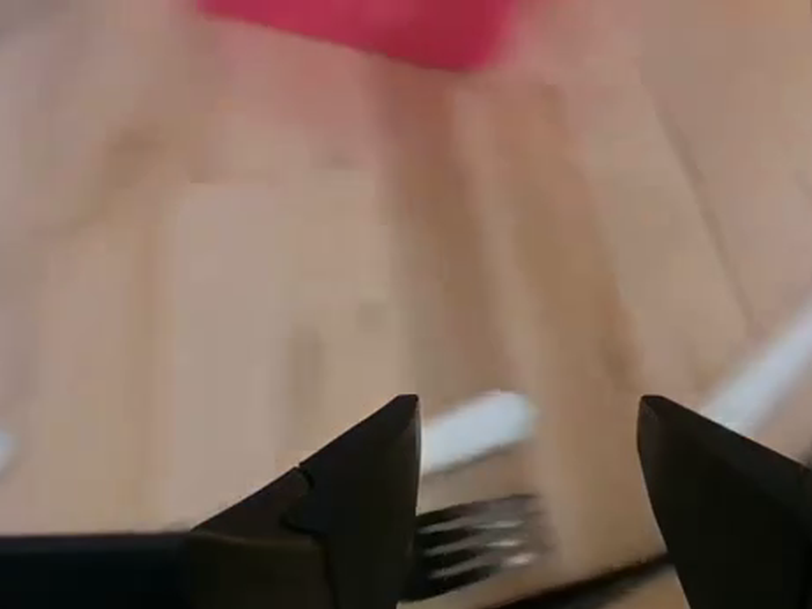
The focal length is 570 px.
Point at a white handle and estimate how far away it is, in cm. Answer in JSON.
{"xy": [476, 425], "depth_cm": 19.1}
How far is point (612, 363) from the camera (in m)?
0.205
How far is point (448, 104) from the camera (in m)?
0.252
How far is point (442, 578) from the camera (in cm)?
17.6
